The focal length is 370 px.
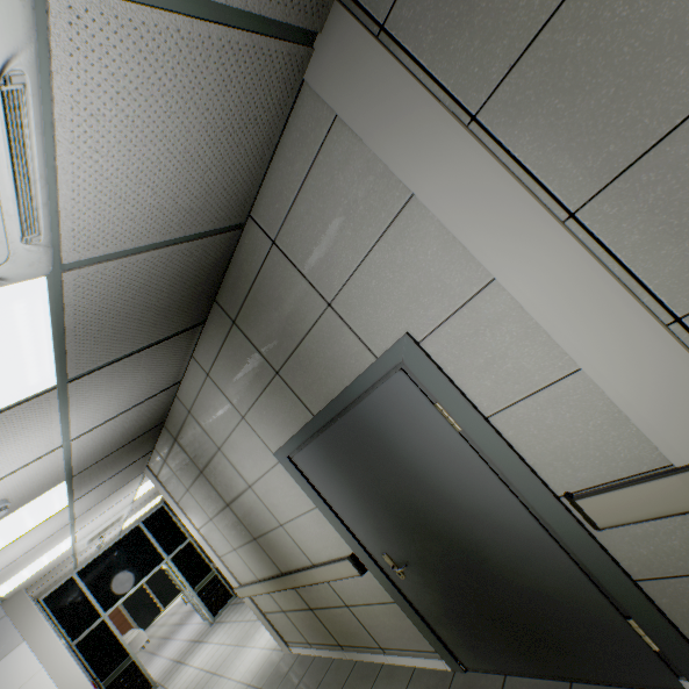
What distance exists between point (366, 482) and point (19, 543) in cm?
415

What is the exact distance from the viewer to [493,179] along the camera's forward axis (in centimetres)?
132

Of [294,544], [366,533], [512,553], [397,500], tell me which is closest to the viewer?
[512,553]

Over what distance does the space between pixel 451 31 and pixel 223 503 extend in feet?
15.2

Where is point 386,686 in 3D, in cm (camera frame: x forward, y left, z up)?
(334, -37, -302)

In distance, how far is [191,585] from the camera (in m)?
10.1

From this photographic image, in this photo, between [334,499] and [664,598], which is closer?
[664,598]

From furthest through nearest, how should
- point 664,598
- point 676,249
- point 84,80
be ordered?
point 664,598
point 676,249
point 84,80

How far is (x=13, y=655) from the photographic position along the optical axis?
5.89 meters

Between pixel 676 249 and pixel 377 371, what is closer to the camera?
pixel 676 249

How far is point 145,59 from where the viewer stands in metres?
1.10

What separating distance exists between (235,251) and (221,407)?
63.1 inches

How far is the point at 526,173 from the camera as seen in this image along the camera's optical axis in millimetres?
1277

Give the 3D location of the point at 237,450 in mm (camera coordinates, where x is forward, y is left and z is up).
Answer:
(3577, 1011, -1003)

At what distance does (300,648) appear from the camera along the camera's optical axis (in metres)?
4.93

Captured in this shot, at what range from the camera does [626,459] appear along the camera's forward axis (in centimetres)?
149

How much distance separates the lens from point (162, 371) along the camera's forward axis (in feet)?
10.1

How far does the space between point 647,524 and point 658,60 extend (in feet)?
5.55

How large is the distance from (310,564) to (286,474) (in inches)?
45.4

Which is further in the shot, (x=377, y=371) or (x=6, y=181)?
(x=377, y=371)

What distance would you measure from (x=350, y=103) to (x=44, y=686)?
887cm

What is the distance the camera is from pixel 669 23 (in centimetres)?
95

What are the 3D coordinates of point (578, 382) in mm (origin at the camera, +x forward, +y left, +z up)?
(1475, -941, -154)
